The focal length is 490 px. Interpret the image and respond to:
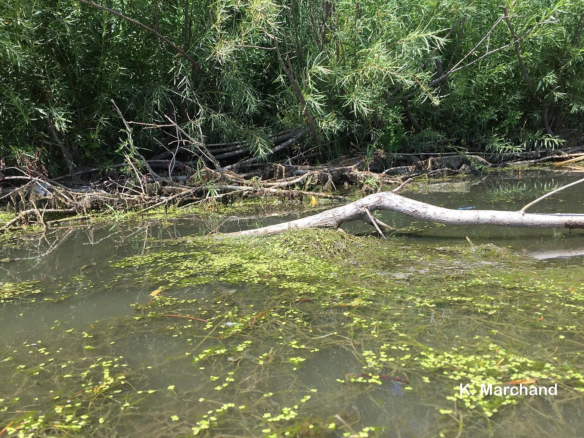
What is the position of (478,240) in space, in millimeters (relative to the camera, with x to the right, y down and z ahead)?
(1198, 141, 3168)

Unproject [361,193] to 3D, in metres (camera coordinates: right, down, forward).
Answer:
(0.73, -0.27, 5.19)

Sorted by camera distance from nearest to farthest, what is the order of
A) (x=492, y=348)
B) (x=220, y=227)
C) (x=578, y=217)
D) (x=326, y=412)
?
(x=326, y=412)
(x=492, y=348)
(x=578, y=217)
(x=220, y=227)

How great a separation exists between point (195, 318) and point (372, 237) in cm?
157

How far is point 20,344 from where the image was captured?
1979 mm

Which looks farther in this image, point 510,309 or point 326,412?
point 510,309

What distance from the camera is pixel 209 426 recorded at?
1406mm

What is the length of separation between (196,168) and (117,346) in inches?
155

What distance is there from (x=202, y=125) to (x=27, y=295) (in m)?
3.76

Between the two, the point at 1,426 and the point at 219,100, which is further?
the point at 219,100

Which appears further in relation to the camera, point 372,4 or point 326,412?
point 372,4

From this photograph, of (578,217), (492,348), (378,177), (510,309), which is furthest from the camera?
(378,177)

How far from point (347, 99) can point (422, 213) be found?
2807 mm

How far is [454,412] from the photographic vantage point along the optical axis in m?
1.41

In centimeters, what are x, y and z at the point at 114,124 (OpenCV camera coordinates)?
(-204, -108, 566)

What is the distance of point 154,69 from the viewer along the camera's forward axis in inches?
224

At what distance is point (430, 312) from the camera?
204 centimetres

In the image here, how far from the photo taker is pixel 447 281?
7.84ft

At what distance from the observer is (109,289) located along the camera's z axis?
2.58 m

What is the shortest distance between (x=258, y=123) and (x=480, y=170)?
10.1ft

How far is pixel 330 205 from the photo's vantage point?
15.9ft

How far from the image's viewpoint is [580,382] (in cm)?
150

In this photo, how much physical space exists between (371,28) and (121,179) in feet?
11.0
